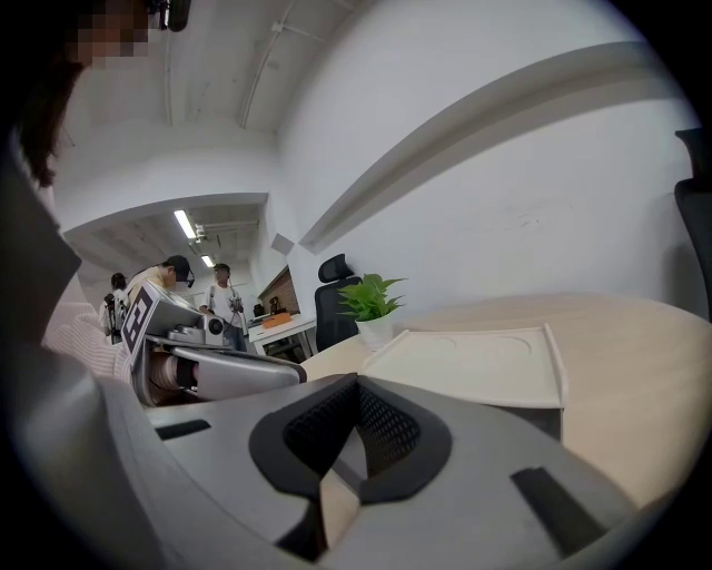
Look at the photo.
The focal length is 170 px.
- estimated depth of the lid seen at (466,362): 0.18 meters
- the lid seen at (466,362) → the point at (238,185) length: 2.13 meters
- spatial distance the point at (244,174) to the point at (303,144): 0.77 meters
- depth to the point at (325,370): 0.44 meters
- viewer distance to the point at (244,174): 1.41 meters
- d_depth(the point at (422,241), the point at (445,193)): 0.15 meters
